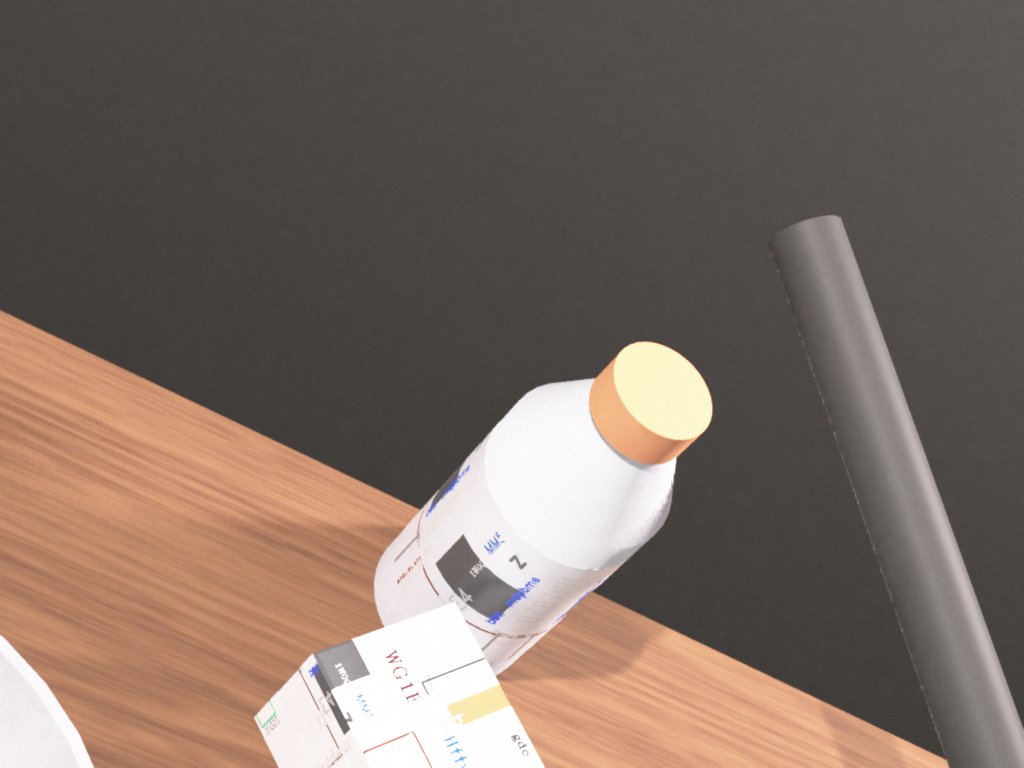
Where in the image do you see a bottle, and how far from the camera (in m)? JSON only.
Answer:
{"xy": [549, 502], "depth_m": 0.491}

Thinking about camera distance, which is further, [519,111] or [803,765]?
[519,111]

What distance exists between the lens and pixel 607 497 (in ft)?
1.60

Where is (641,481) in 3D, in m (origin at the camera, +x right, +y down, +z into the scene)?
(0.034, 0.026, 0.490)

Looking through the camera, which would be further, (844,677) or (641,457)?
(844,677)

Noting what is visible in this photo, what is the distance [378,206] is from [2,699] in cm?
52.5

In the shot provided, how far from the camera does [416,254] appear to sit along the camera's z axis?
95.0 cm

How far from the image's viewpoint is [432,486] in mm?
1091

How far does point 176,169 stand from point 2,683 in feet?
1.76

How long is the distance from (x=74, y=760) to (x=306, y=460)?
6.63 inches

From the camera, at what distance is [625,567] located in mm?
1114

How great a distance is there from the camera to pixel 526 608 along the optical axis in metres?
0.52

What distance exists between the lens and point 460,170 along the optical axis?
902mm

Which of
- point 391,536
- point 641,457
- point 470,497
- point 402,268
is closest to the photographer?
point 641,457

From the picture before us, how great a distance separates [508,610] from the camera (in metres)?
0.52

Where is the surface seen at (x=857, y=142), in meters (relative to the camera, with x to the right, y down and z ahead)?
(0.158, -0.110, 0.844)

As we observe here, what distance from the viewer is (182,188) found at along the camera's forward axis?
0.95m
